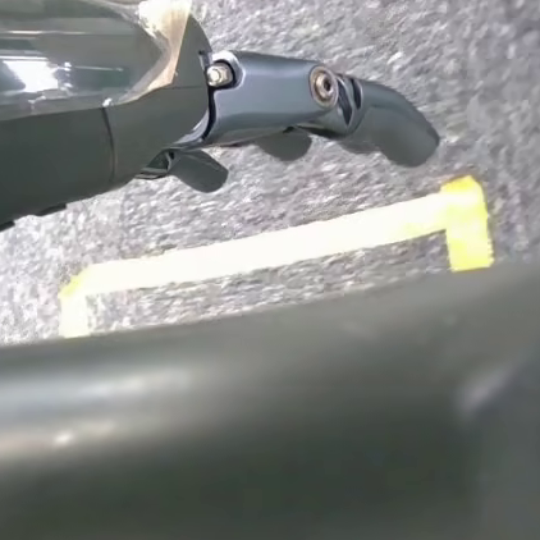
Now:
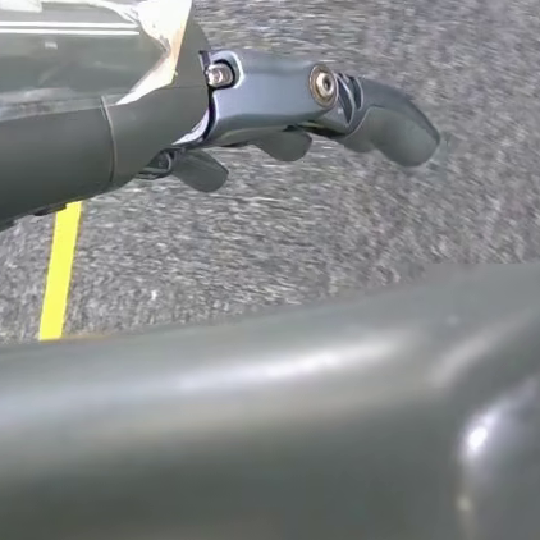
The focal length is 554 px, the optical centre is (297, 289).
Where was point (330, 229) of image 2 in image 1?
hidden
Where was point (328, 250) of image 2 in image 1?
hidden
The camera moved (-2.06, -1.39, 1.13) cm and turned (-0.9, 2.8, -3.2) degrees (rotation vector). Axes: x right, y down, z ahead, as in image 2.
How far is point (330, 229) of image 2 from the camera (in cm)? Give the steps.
Match in image 1: hidden, so can't triangulate
Depth ~ 41.5 cm
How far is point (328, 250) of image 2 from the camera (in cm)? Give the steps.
Match in image 1: hidden, so can't triangulate
Depth ~ 41.6 cm
